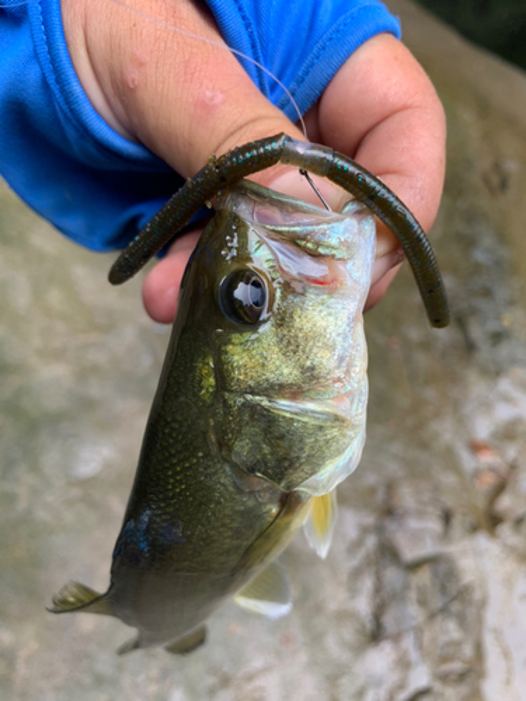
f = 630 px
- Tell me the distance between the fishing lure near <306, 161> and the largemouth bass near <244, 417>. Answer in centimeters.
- 6.6 centimeters
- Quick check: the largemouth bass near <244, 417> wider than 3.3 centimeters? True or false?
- true
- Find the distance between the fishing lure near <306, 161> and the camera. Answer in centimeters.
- 14.3 centimeters
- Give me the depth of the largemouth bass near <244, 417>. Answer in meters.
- 0.165 meters
